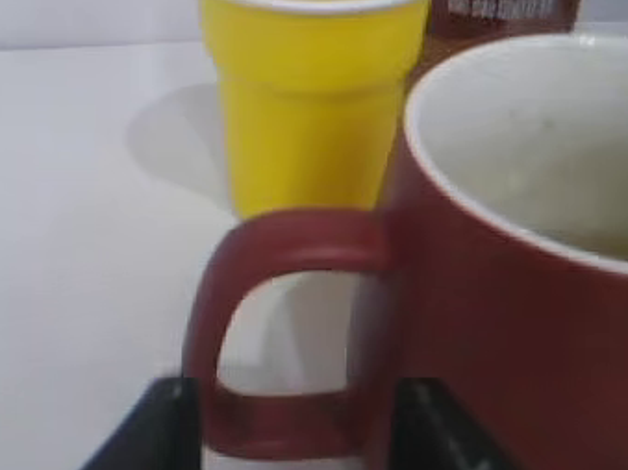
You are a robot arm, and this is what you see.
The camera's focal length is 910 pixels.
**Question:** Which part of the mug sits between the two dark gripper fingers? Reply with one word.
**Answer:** Handle

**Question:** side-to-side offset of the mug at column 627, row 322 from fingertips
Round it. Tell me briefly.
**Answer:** 5 centimeters right.

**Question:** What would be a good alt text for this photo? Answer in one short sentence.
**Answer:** A dark red mug with a pale interior stands near a yellow cup on a white surface.

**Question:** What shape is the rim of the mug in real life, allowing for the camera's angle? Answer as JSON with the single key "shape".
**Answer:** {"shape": "circle"}

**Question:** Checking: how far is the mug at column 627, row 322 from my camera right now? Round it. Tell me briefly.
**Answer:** 13 centimeters.

